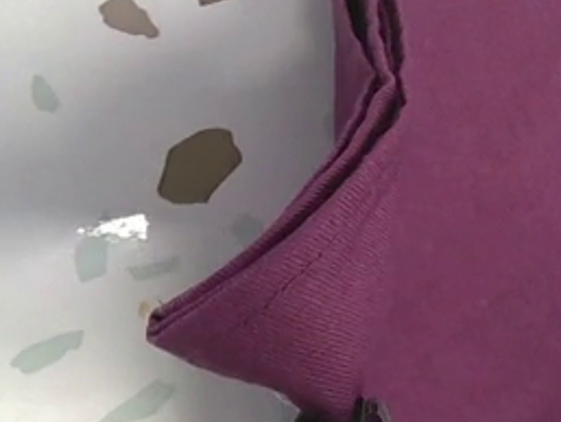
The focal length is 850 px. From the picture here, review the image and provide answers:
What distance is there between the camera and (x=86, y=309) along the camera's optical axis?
18.4cm

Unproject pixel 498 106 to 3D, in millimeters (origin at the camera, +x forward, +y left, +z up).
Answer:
(199, -52, 25)

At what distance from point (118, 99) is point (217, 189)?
28mm

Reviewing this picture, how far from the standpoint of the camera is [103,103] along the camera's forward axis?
0.553 ft

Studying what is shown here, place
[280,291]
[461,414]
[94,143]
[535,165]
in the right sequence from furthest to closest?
[461,414] → [535,165] → [94,143] → [280,291]

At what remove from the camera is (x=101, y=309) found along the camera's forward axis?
0.185 metres

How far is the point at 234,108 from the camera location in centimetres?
17.9

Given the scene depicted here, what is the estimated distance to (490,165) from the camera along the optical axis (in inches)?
8.06

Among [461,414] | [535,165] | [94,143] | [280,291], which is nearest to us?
[280,291]

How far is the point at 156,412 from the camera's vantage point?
20.0cm

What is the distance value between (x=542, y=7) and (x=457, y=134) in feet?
0.114

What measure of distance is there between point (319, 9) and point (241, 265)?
7.1cm

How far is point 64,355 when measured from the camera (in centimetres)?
18.6

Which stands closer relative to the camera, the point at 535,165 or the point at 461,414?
the point at 535,165

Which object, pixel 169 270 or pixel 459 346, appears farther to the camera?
pixel 459 346

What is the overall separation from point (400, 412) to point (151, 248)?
0.284 feet

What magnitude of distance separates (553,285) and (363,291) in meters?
0.113

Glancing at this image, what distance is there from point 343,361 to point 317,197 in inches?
1.06

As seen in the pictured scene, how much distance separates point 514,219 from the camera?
0.702 feet

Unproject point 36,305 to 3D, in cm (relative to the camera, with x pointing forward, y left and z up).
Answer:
(17.9, 4.9, -1.9)

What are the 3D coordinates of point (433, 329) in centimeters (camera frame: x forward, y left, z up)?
(21.9, -4.0, -3.1)

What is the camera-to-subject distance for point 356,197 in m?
0.129
